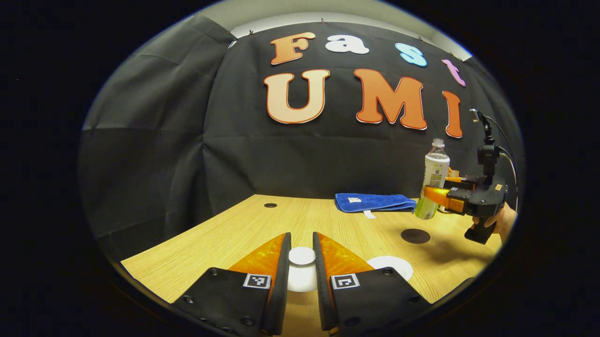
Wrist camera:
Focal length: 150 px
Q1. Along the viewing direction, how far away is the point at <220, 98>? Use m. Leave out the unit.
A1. 0.582

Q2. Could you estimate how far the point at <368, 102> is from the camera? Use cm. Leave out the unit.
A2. 49.8

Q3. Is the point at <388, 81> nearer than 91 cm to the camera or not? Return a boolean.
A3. True

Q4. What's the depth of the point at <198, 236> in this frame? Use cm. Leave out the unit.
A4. 27.1

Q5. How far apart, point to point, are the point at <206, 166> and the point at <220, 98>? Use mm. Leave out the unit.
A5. 385

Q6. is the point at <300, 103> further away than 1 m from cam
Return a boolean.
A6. False

